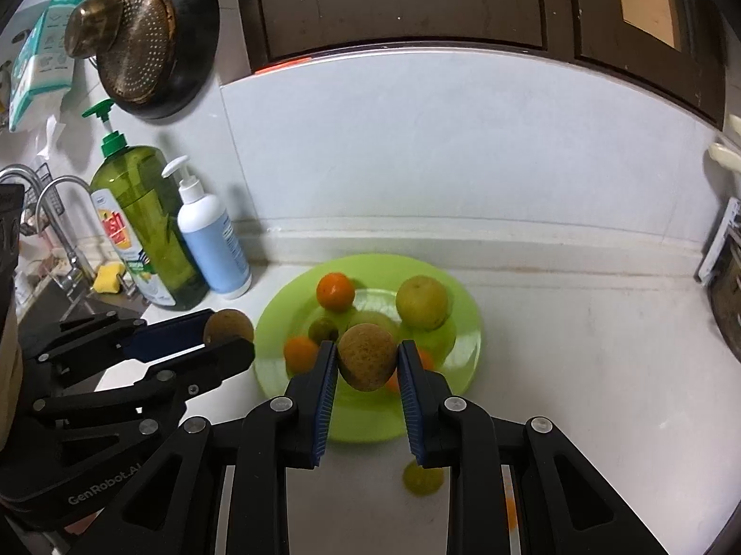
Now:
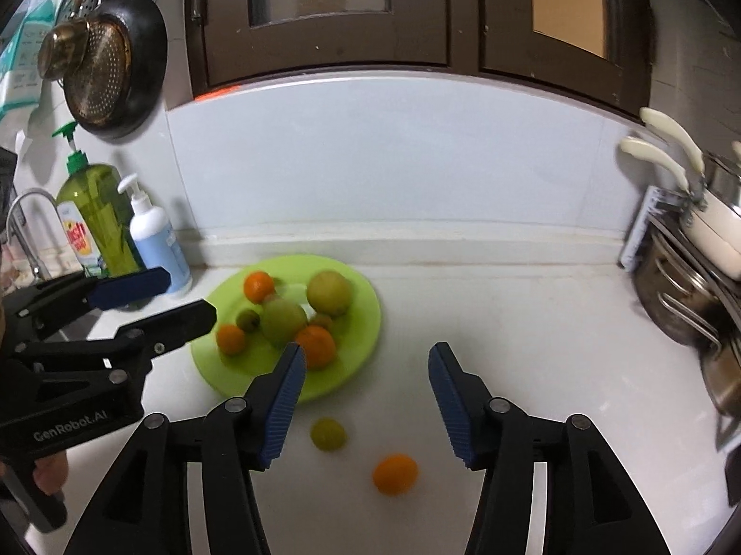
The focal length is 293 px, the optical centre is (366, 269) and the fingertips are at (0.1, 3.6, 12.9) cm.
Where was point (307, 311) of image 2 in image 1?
[395, 322]
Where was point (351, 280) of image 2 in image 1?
[448, 288]
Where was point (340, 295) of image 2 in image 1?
[437, 306]
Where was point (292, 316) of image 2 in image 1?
[374, 328]
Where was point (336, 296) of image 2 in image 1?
[431, 307]
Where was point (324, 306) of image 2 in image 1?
[417, 318]
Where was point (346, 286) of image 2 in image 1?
[442, 295]
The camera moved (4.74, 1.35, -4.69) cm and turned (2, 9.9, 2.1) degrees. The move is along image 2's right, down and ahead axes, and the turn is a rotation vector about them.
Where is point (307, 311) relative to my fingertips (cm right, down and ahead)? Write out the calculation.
In image 1: (395, 322)
Lens distortion: small
With the camera's turn undone = (395, 322) rotated by (-2, -9.9, -2.1) degrees = (346, 332)
Shift in x = 346 - 307 = 39 px
Pixels from centre = 346 - 366 = -20 px
Depth = (focal length * move right - pixels from centre * move ahead) / shift = (293 * 4.74 - (-20) * (-4.69)) / 39 = (1388.82 - 93.8) / 39 = 1295.02 / 39 = 33.2 cm
Right of the camera: about -6.9 cm
Down from the camera: about 4.8 cm
From the fingertips = (right, down, depth) - fingertips = (-6.9, 4.8, 33.2) - (0.1, 3.6, 12.9) = (-7.0, 1.2, 20.3) cm
Between the fingers? no
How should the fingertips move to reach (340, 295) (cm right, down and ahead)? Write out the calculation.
In image 1: (437, 306)
Lens distortion: small
With the camera's turn undone = (437, 306) rotated by (-2, -9.9, -2.1) degrees = (387, 314)
Shift in x = 387 - 340 = 47 px
Pixels from centre = 387 - 366 = 21 px
Depth = (focal length * move right - pixels from centre * move ahead) / shift = (293 * 4.74 - 21 * (-4.69)) / 47 = (1388.82 - (-98.49)) / 47 = 1487.31 / 47 = 31.6 cm
Right of the camera = (x - centre x) * depth / focal length = (340 - 366) * 31.6 / 293 = -2.8 cm
Down from the camera = (y - centre y) * depth / focal length = (295 - 269) * 31.6 / 293 = 2.8 cm
From the fingertips = (right, down, depth) - fingertips = (-2.8, 2.8, 31.6) - (0.1, 3.6, 12.9) = (-2.9, -0.8, 18.7) cm
Between the fingers? no
